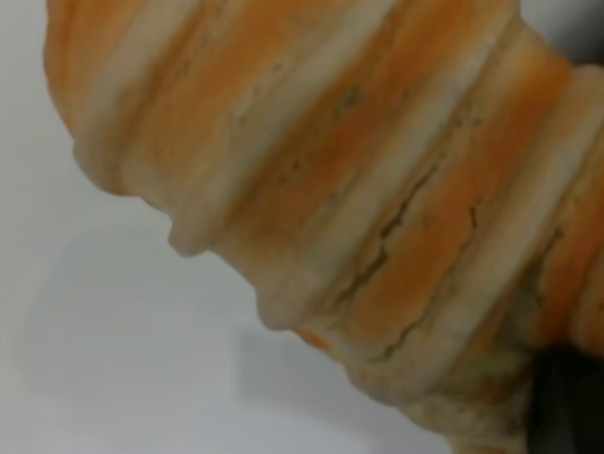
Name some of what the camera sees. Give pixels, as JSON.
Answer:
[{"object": "bread", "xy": [346, 167]}]

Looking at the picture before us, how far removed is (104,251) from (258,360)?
72 millimetres

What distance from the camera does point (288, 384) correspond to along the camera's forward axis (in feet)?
0.923

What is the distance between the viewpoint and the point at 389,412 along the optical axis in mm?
277

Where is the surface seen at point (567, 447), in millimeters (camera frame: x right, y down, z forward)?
(34, 28, 96)

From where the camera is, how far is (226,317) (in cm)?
28.4

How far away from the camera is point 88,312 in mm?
291

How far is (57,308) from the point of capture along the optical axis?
0.293 meters

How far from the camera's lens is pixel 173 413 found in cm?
28.8

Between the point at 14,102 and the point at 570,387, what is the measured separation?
24.7 cm

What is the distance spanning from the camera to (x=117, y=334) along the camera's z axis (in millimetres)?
290

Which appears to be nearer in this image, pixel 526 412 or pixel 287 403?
pixel 526 412

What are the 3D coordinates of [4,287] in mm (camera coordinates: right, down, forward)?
(-114, 23, 295)

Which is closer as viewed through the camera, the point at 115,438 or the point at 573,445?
the point at 573,445

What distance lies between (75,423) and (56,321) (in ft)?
0.131

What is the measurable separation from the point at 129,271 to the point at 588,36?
0.187m

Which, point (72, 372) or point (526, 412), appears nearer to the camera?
point (526, 412)

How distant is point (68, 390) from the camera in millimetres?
293
